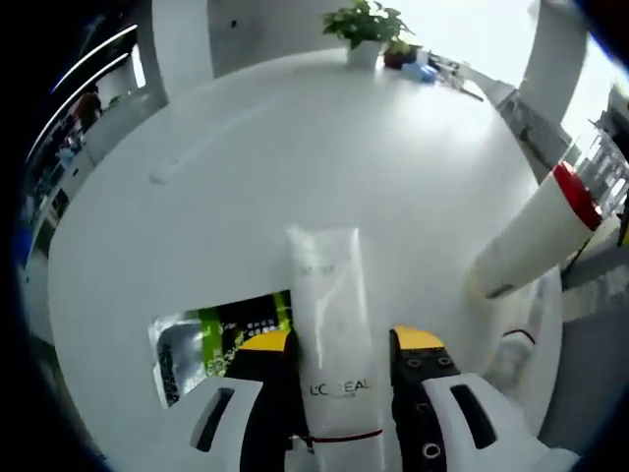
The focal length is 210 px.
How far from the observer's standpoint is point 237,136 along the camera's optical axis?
265 millimetres

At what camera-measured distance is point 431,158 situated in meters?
0.248

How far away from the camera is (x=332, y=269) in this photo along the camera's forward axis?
0.140m

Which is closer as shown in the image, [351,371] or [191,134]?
[351,371]

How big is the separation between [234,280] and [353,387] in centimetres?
11.6

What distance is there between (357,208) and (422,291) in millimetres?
93

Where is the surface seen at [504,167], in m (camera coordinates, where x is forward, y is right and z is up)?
(0.269, 0.313, 0.137)

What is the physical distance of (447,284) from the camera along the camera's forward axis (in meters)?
0.153

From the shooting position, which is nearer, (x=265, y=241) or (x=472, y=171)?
(x=265, y=241)

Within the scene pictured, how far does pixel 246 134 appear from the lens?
0.875 feet

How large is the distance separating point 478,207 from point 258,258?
0.795 ft

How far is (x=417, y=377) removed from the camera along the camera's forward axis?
2.43 inches

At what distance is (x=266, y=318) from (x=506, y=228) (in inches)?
7.18

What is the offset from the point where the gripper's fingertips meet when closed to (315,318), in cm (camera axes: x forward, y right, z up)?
(-0.7, -0.8, 0.6)

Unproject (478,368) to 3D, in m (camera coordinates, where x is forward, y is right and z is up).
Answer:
(0.114, 0.115, -0.101)

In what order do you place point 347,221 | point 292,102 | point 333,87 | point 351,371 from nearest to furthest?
1. point 351,371
2. point 347,221
3. point 292,102
4. point 333,87

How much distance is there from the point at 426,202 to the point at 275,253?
157 mm

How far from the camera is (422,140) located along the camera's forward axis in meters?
0.274

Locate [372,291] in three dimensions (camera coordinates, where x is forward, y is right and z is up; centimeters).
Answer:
(15.0, 2.9, -3.7)

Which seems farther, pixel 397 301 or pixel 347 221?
pixel 347 221

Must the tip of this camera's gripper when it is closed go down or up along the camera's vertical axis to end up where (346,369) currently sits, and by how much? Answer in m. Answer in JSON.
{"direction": "down", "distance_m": 0.019}

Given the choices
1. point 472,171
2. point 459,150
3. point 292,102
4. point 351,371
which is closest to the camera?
point 351,371

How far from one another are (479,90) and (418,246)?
49.88 inches

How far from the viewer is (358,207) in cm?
19.2

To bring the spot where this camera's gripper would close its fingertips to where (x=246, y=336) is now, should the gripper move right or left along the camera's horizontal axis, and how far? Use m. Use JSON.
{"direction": "left", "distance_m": 0.059}

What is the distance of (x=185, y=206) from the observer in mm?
189

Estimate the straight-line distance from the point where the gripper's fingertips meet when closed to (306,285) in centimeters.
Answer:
2.8
